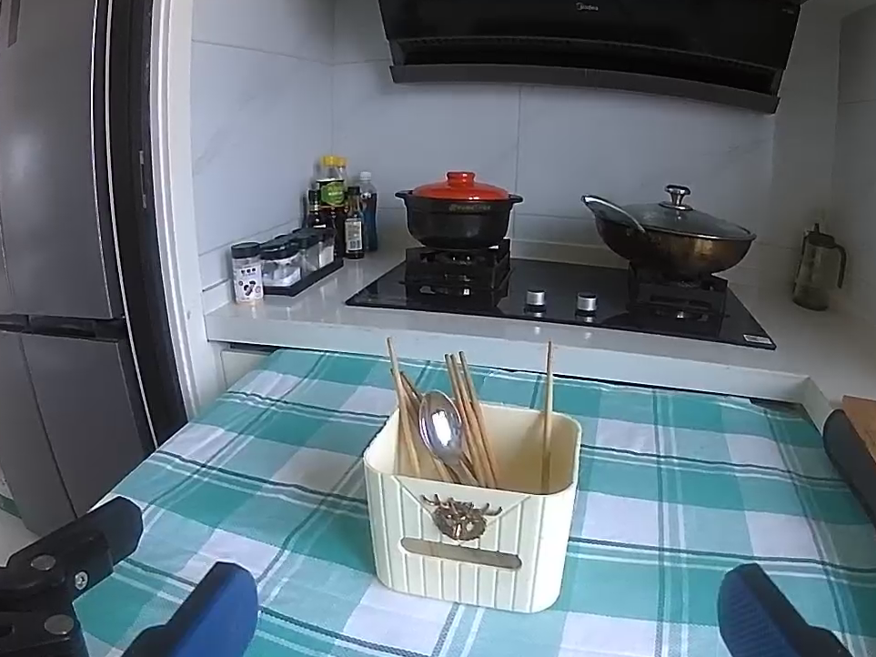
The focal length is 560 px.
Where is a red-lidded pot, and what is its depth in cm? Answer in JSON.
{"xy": [459, 214], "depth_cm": 101.1}
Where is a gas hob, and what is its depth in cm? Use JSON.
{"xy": [568, 298], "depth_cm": 103.5}
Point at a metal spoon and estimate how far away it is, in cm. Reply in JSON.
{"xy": [439, 428], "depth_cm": 48.1}
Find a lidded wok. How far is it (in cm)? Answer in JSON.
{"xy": [669, 234], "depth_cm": 89.0}
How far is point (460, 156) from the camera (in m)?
1.284
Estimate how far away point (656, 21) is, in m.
0.919
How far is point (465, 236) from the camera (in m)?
1.048
